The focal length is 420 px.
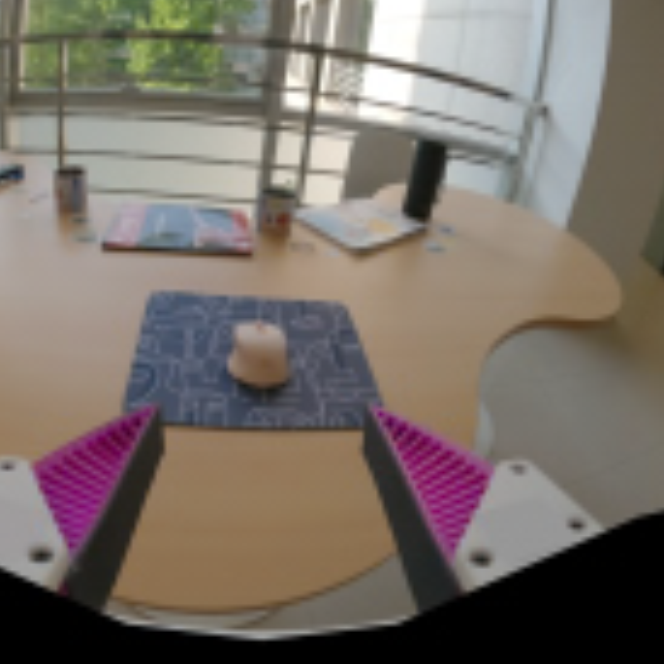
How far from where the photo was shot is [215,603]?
0.941 ft

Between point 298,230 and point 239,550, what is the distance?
0.677 metres

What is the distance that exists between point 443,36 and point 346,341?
11.105 ft

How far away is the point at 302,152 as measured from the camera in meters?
2.012

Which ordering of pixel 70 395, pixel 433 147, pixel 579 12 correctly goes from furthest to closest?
1. pixel 579 12
2. pixel 433 147
3. pixel 70 395

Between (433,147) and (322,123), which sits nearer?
(433,147)

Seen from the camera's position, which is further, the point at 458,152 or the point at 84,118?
the point at 458,152

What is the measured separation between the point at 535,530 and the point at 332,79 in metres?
2.226

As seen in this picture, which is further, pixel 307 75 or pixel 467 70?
pixel 467 70

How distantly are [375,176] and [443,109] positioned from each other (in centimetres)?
86.5

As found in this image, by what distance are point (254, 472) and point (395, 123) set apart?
86.87 inches

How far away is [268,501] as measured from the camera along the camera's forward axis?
0.383 meters

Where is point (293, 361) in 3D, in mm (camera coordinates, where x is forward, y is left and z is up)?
(546, 49, -38)

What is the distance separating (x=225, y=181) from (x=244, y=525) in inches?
81.46

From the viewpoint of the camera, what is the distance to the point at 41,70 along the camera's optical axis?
4.950 ft

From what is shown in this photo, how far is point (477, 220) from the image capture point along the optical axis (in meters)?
1.167

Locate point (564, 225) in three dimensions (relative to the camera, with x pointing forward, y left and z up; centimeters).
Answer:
(201.7, -130.0, 50.8)

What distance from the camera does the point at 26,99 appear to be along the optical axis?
5.190 ft

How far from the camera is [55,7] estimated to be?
4.326ft

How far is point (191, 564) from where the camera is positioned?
310 millimetres

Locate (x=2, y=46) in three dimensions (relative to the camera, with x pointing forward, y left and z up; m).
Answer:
(1.306, 1.690, 1.436)

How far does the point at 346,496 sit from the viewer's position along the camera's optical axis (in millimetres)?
405

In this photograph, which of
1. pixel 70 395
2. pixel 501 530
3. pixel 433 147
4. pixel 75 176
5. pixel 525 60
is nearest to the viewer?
pixel 501 530
